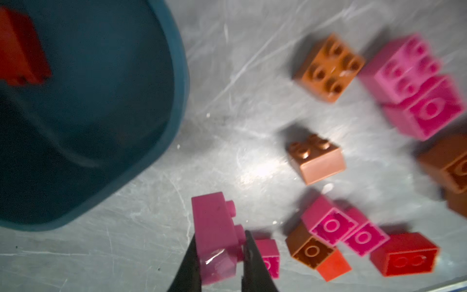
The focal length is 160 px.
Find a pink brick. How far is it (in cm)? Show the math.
Pixel: (219, 237)
Edge pixels: (195, 241), (244, 233)
Size in pixels = √((244 - 195)² + (241 - 233)²) = 50 px
True size ≈ 2.4 cm
Depth = focal length · true size / size in pixels = 160 · 2.4 / 50 = 7.7 cm
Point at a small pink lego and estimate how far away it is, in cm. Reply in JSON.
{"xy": [328, 223], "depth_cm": 15.9}
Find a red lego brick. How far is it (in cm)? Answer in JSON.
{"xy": [406, 256], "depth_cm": 16.2}
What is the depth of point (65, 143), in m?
0.149
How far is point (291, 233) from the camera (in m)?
0.179
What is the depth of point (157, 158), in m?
0.085
